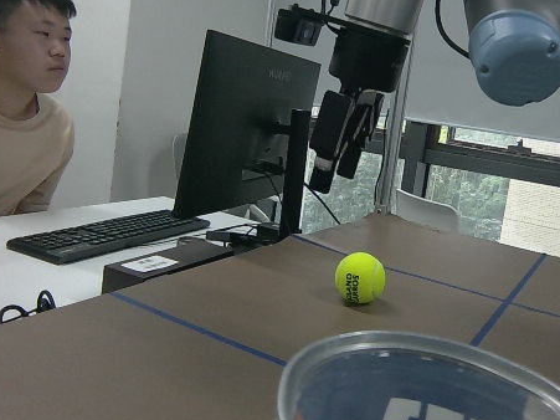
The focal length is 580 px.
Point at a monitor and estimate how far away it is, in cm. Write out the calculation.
Position in the image: (246, 144)
Edges: (238, 205), (268, 48)
Apparent size = √((268 - 238)² + (205 - 48)²) = 160 px
Actual size ≈ 31.2 cm
Depth = focal length × actual size / apparent size = 580 × 31.2 / 160 = 113.1 cm
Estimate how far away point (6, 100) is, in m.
1.23
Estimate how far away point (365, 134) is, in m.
0.65
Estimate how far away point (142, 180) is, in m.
2.32
